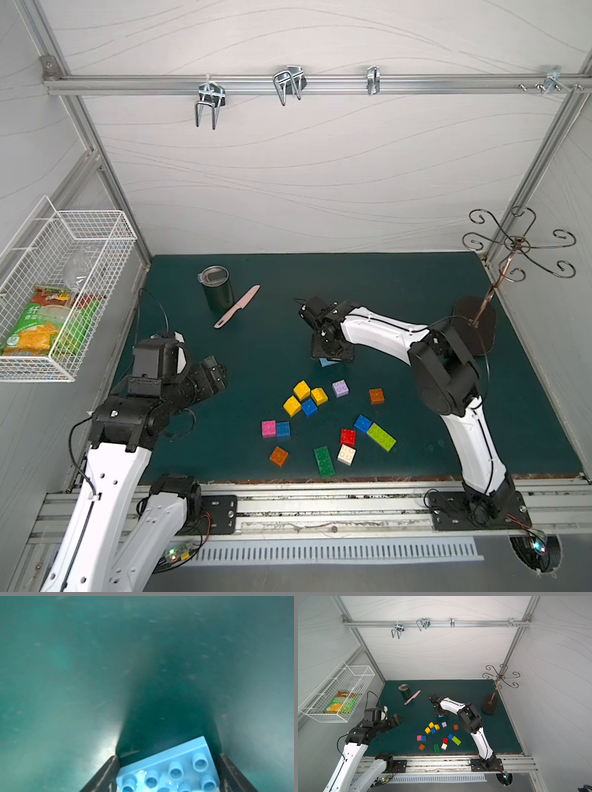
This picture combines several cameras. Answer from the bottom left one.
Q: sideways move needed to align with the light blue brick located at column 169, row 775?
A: 0.003 metres right to line up with the light blue brick located at column 169, row 775.
